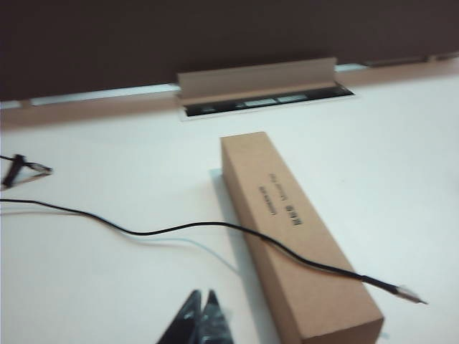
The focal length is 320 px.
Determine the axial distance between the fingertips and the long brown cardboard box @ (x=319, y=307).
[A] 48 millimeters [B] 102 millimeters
B
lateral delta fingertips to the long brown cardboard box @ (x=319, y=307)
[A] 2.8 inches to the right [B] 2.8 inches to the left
A
